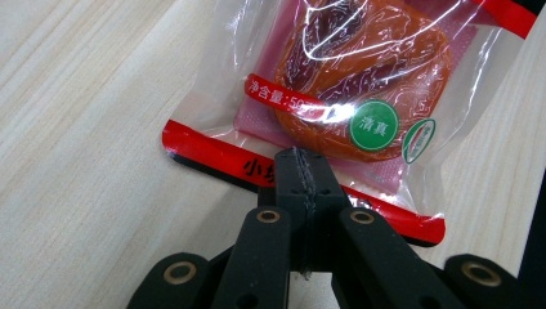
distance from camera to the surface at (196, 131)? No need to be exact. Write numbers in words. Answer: eleven centimetres
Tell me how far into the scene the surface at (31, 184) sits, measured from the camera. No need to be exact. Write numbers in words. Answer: ten centimetres
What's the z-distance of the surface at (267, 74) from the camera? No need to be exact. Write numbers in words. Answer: eleven centimetres
